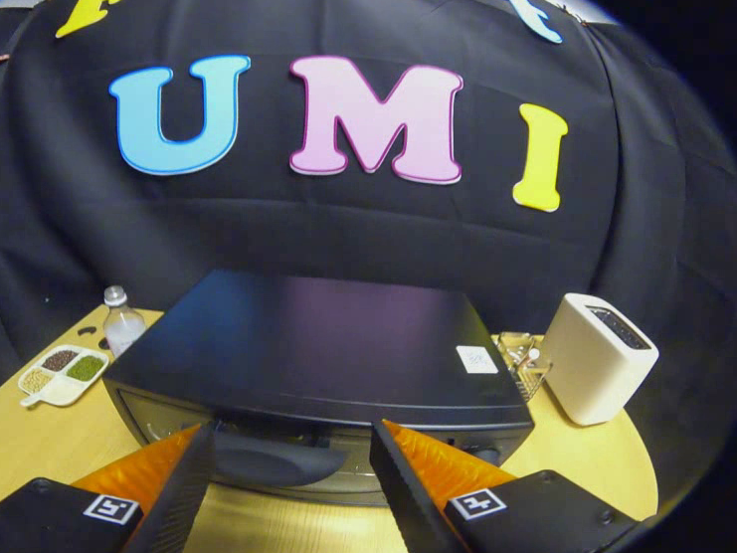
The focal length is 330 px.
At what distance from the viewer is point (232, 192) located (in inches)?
24.40

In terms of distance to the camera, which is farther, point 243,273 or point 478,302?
point 478,302

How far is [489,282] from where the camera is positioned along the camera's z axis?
798mm

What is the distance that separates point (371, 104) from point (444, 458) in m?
0.690

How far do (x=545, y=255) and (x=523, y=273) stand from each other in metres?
0.092

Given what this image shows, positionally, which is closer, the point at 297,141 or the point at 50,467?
the point at 50,467

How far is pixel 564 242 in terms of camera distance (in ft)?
2.616

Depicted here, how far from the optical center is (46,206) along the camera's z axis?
19.18 inches

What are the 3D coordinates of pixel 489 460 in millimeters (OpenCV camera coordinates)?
(100, 147, 192)

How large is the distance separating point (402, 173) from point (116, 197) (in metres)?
0.637

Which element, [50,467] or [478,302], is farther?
[478,302]

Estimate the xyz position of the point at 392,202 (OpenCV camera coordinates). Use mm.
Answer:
(56, -181, 684)

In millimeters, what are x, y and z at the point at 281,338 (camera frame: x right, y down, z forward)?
(-70, 59, 255)

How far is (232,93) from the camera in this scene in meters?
0.534

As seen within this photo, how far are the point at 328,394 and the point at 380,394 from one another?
3.5 cm

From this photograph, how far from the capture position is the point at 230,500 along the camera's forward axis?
234mm

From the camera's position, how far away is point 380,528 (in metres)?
0.232

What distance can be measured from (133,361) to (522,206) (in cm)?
83.4

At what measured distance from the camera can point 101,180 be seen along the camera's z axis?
0.524 metres

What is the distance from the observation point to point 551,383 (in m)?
0.486

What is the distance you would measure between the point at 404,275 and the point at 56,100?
102.7 cm
